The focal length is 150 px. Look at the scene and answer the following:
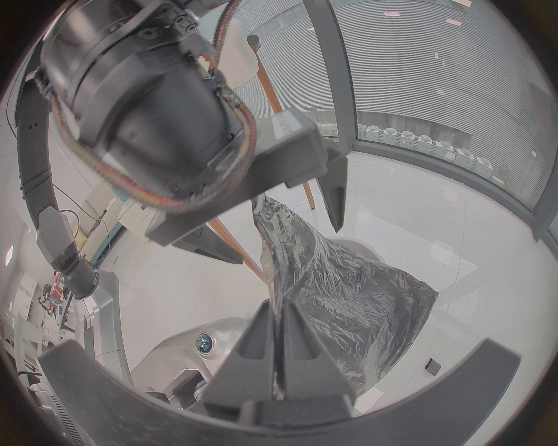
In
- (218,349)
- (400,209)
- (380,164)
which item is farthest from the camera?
(380,164)

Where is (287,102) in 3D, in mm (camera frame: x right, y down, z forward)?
(81, -1056, 1097)

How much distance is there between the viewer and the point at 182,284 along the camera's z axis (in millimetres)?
734

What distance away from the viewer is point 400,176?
27.25 inches

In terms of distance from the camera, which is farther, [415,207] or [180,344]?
[415,207]

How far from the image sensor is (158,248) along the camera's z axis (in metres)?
1.064

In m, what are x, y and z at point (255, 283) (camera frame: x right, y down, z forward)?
(-0.096, 0.256, 0.617)

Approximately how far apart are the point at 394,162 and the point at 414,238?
1.886 ft

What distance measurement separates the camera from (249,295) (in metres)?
0.592

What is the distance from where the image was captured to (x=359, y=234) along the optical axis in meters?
0.594

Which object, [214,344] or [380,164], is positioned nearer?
[214,344]

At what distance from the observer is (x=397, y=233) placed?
1.721 ft

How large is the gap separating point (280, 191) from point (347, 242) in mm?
710

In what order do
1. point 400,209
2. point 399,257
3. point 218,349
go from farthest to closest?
point 400,209 → point 399,257 → point 218,349

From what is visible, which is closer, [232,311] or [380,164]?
[232,311]

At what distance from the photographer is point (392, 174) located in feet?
2.364

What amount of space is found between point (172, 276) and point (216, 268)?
37.3 cm

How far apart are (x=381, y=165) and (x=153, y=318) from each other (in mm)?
1672

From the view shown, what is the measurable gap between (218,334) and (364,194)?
82.9 centimetres

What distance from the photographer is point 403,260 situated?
45.4 cm

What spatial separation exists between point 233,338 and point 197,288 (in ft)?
1.678

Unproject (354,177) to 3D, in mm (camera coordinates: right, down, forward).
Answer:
(452, -271, 806)

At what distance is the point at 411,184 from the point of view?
2.074 feet
